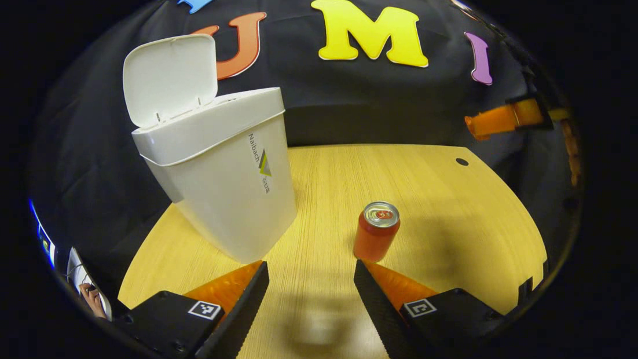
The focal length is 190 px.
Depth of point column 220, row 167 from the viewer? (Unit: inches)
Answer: 7.2 inches
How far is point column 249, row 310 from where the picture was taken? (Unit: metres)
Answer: 0.078 metres
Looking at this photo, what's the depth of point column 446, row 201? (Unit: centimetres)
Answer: 41.0 centimetres
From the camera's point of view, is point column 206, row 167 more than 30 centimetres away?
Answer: No
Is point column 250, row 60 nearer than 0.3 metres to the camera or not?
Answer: No
